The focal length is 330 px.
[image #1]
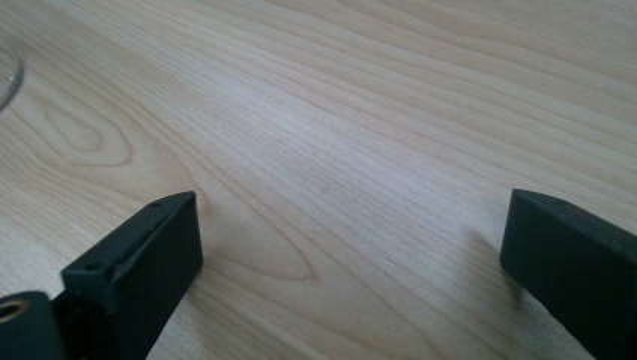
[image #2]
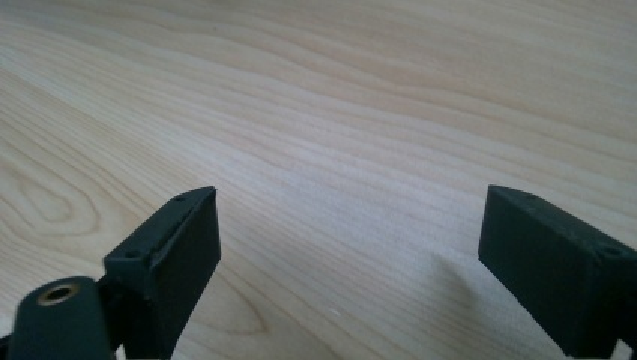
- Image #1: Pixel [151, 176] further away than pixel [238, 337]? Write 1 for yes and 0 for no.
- 1
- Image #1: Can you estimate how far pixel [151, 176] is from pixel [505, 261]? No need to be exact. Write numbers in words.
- One hundred sixteen millimetres.
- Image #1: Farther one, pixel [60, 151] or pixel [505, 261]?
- Pixel [60, 151].
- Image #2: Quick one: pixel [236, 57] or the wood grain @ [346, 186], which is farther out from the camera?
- Pixel [236, 57].
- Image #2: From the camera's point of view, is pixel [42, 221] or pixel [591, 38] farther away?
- Pixel [591, 38].
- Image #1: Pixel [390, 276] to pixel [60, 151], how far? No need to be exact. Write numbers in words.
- One hundred twenty-two millimetres.
